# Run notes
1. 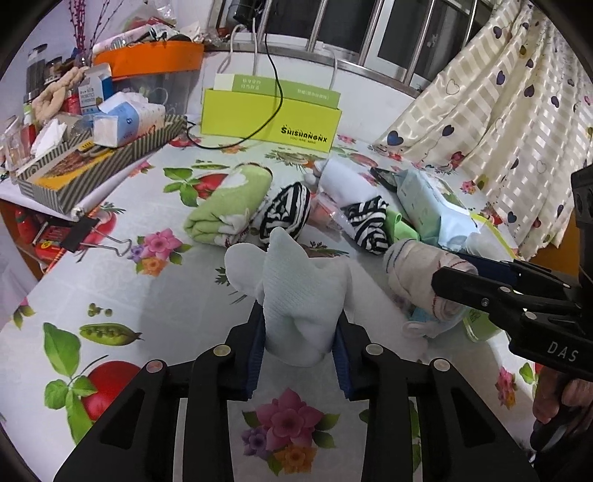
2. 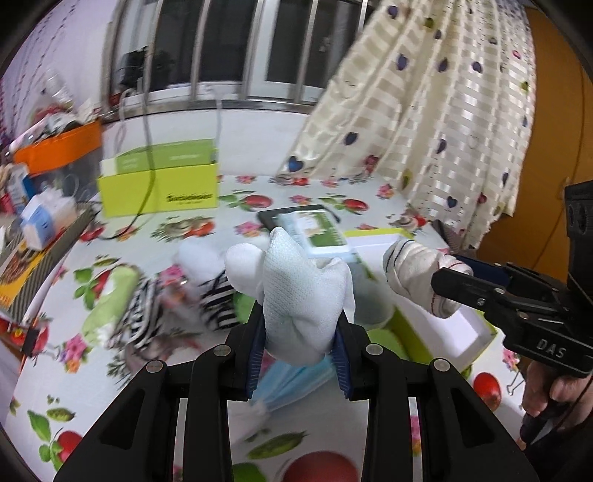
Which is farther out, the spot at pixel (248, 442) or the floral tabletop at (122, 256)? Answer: The floral tabletop at (122, 256)
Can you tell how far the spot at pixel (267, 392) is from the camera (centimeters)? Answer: 15.6 cm
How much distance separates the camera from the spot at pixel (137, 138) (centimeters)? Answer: 46.1 cm
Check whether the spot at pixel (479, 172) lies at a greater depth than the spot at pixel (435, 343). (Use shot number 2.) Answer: Yes
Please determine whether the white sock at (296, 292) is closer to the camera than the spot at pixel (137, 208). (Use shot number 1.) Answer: Yes
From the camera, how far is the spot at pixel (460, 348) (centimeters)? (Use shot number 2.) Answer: 23.8 cm
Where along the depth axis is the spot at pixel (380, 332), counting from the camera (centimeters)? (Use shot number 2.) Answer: 19.2 cm
